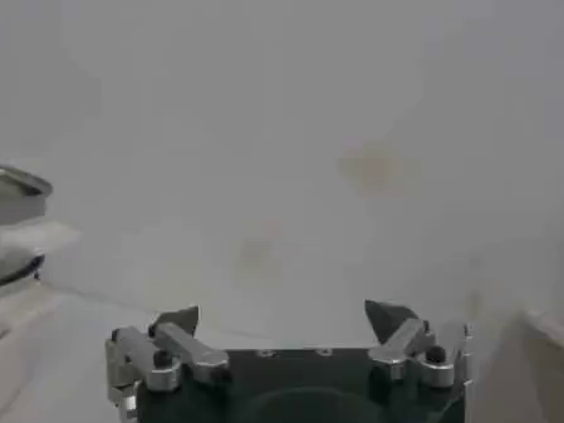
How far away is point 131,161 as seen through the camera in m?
0.667

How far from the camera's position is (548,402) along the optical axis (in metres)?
0.707

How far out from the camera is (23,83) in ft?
2.145

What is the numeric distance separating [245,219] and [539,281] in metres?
0.496

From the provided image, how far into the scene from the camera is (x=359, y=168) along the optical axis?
664 mm

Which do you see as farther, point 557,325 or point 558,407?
point 558,407

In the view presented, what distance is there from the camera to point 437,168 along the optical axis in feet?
2.176

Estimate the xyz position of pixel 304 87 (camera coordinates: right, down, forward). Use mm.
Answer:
(34, -195, 648)

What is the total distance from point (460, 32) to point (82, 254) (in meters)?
0.709

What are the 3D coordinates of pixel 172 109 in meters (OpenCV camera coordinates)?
(-0.177, -0.164, 0.655)

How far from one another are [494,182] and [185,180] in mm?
498

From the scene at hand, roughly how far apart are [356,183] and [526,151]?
273 millimetres

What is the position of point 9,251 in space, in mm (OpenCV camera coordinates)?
(-212, 31, 307)

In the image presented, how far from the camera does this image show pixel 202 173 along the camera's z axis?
2.187ft

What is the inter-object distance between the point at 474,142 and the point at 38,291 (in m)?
0.631

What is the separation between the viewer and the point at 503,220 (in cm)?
67.4

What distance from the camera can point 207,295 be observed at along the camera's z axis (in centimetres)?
69.2

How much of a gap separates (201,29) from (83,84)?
0.213 metres

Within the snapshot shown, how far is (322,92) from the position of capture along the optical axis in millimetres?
649
